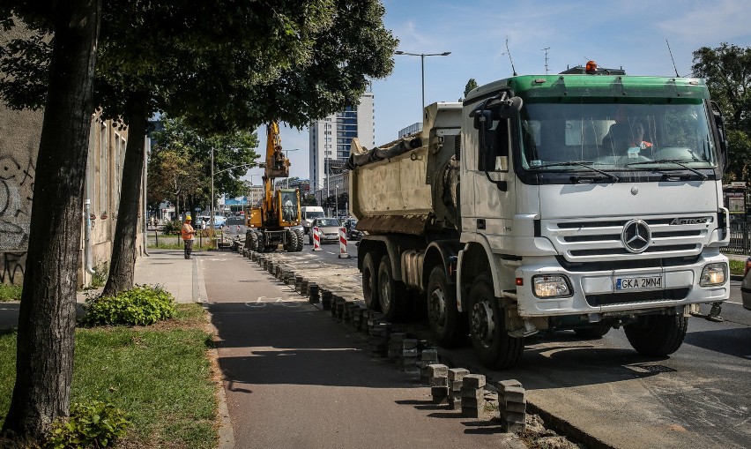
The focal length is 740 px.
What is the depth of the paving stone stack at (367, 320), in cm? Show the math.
Edge pixels: (368, 309), (367, 333)
Actual size ≈ 36.3 cm
Size in pixels = √((368 − 367)² + (333 − 309)²) = 24 px
Distance from the camera = focal length × actual size / size in pixels = 740 × 36.3 / 24 = 1119.2 cm
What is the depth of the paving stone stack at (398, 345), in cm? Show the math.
Edge pixels: (398, 332), (392, 358)
Actual size ≈ 32.2 cm
Size in pixels = √((398 − 392)² + (358 − 332)²) = 27 px
Distance from the camera = focal length × actual size / size in pixels = 740 × 32.2 / 27 = 882.5 cm
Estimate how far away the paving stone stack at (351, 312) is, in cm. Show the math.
Edge pixels: (351, 302), (351, 324)
Actual size ≈ 35.5 cm
Size in pixels = 324 − 302 = 22 px
Distance from the camera = focal length × actual size / size in pixels = 740 × 35.5 / 22 = 1194.1 cm
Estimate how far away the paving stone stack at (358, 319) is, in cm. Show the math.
Edge pixels: (359, 305), (356, 330)
Actual size ≈ 38.4 cm
Size in pixels = √((359 − 356)² + (330 − 305)²) = 25 px
Distance from the camera = focal length × actual size / size in pixels = 740 × 38.4 / 25 = 1136.6 cm
